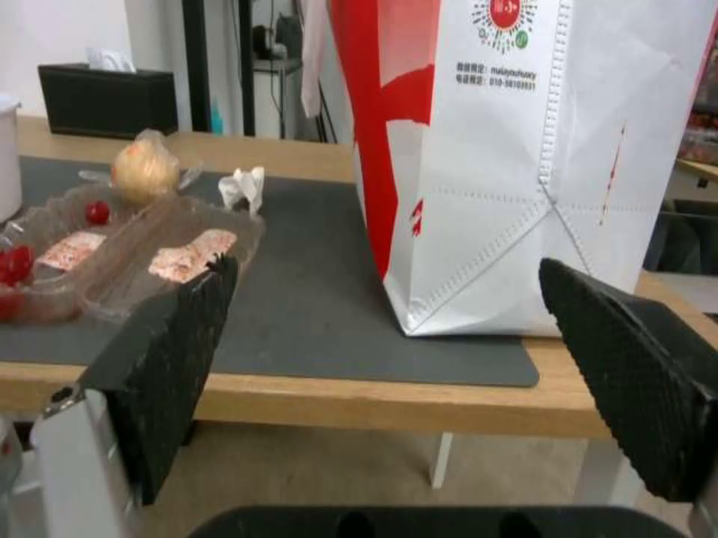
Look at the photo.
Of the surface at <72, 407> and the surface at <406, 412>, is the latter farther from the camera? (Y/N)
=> Y
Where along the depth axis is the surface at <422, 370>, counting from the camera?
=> about 27.8 centimetres
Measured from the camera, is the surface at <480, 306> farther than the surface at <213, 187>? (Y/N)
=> N
